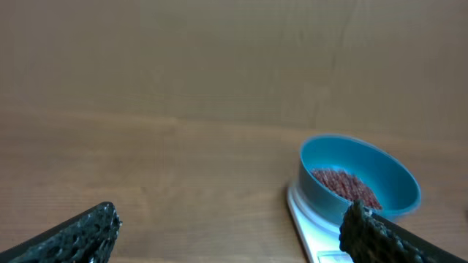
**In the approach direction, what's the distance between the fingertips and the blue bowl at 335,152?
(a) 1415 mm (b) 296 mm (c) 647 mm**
(b)

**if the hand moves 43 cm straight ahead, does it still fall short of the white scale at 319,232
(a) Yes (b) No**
(b)

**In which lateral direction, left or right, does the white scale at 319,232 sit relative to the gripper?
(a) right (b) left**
(a)

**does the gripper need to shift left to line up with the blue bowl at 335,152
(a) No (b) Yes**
(a)

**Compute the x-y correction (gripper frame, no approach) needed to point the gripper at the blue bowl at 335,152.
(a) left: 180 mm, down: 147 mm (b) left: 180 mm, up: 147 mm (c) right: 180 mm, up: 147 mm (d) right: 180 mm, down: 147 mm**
(d)

